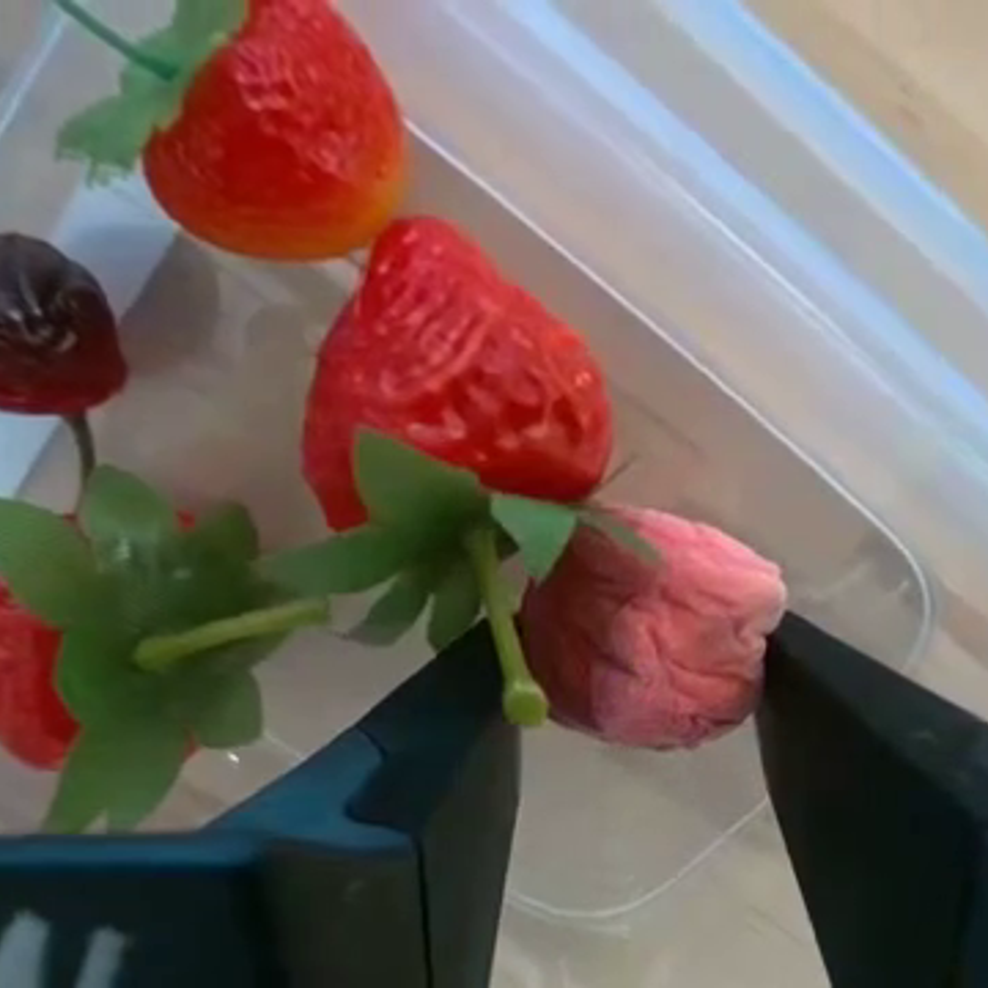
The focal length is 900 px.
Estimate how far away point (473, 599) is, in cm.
9.8
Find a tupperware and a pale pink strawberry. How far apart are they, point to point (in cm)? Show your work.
Tupperware: pixel (983, 303), depth ≈ 10.4 cm
Pale pink strawberry: pixel (657, 638), depth ≈ 9.2 cm
Offset in the image plane ≈ 5.4 cm
Depth offset = 10.4 − 9.2 = 1.2 cm
Straight-line distance = √(offset in the image plane² + depth offset²) = √(5.4² + 1.2²) = 5.5 cm
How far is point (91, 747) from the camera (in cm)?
8.5
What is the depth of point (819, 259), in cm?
10.3
